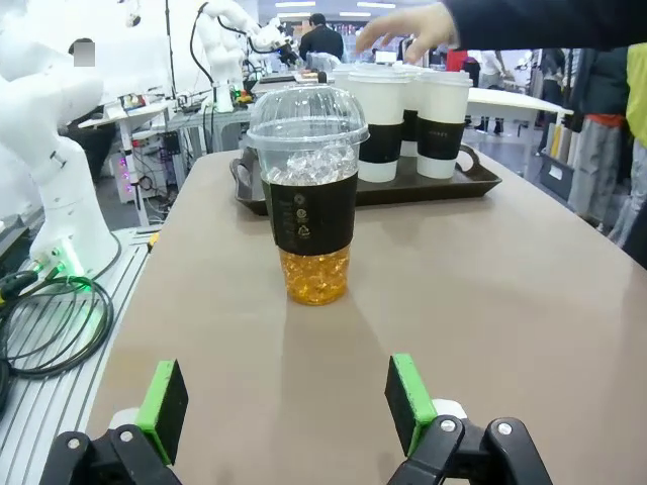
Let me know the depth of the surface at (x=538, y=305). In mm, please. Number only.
268
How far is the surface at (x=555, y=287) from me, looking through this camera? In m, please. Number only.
0.279
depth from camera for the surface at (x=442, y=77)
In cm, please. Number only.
39.5
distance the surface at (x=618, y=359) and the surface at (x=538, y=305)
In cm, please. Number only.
8.8
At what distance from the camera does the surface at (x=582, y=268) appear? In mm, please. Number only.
290
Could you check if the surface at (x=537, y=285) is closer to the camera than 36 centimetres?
Yes
